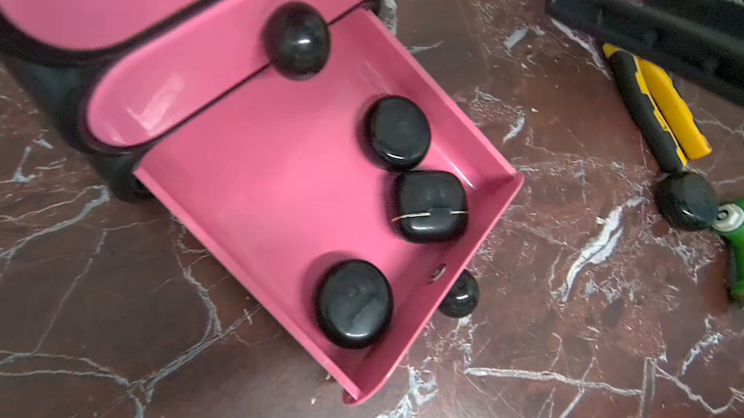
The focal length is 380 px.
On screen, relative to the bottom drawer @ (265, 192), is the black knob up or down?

up

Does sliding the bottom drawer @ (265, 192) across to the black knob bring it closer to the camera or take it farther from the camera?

closer

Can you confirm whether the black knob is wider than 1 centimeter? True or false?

True

